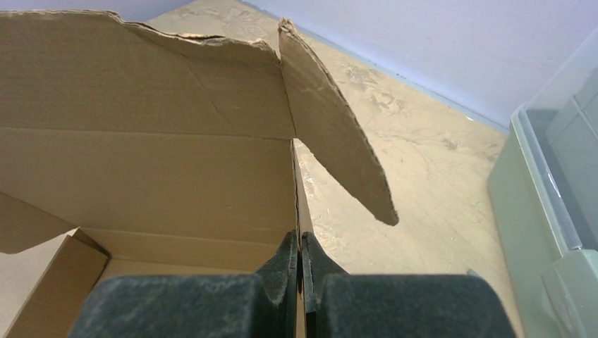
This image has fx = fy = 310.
**Question:** From where the camera stands, is the surface at x=392, y=249 or the surface at x=158, y=43 closer?
**Answer:** surface at x=158, y=43

**Question:** I need to know if the surface at x=215, y=139 is closer than 70 mm to the camera.
**Answer:** No.

**Question:** Roughly how far is the surface at x=392, y=249 from the surface at x=452, y=123 in the actual scene? Use millimetres. Just the number.
**Answer:** 233

**Question:** What is the distance between the camera and the surface at x=452, y=123? Use millimetres. Just the number.
**Answer:** 461

**Question:** the depth at the surface at x=49, y=146? Use millimetres. Just the number.
**Answer:** 151

**Question:** Give the depth of the surface at x=533, y=16 relative to the camera. Use millimetres. Just the number.
**Answer:** 371

